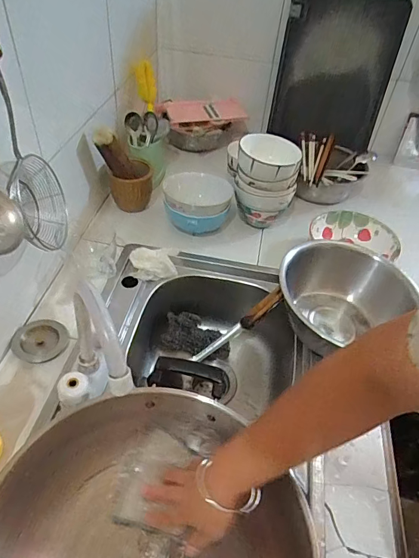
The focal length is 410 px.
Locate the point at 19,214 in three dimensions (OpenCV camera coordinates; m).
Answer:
(-0.245, -0.083, 0.526)

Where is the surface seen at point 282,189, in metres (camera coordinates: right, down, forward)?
(0.144, -0.176, 0.804)

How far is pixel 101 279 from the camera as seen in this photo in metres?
0.77

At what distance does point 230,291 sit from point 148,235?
0.981ft

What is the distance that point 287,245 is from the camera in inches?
35.18

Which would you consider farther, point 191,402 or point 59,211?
point 59,211

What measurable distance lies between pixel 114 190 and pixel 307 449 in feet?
2.14

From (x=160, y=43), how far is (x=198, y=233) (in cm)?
59.7

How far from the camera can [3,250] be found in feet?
1.70

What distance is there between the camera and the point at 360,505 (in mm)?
524

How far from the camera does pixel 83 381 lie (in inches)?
21.35

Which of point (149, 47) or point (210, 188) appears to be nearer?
point (210, 188)

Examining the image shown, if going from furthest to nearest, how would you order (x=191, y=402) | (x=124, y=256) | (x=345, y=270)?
(x=124, y=256), (x=345, y=270), (x=191, y=402)

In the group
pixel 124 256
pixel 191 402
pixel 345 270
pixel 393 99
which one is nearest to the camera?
pixel 191 402

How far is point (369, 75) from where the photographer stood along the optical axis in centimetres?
109.9

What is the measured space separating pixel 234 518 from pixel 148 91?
2.939 feet

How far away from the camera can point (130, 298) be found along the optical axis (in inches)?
29.62

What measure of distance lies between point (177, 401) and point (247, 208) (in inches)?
17.42

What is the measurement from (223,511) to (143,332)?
0.42 m

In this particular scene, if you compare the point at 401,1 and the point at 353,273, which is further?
the point at 401,1

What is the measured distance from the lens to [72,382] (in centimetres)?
53.7

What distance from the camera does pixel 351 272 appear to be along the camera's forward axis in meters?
0.75

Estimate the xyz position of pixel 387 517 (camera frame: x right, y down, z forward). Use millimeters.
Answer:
(225, 302, 515)
